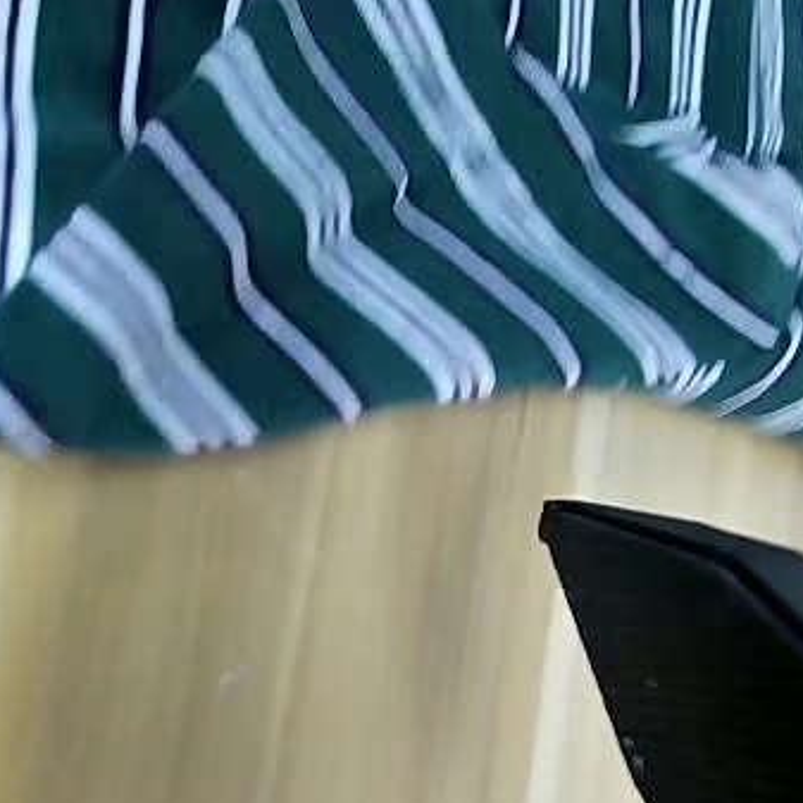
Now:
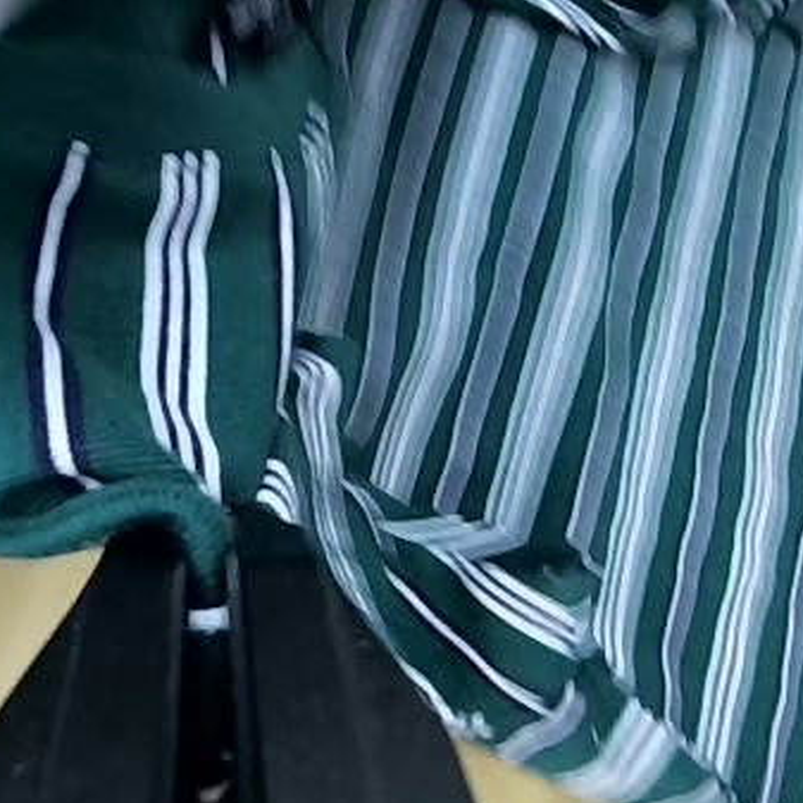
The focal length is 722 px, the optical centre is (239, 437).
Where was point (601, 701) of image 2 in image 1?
moved
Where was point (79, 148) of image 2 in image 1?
moved
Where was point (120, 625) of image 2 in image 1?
on the gripper
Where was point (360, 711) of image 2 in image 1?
on the gripper
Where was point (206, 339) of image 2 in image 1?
moved
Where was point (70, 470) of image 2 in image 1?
moved
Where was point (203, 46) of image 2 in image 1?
out of view
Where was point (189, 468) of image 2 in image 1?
moved
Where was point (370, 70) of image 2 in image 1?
out of view
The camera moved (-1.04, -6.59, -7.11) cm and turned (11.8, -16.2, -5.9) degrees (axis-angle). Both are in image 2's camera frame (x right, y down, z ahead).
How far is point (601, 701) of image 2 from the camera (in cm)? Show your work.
Same point in image 1: it moved, so can't triangulate
Depth by eye ≈ 19.3 cm
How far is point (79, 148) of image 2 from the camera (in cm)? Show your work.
Same point in image 1: it moved, so can't triangulate
Depth by eye ≈ 10.0 cm
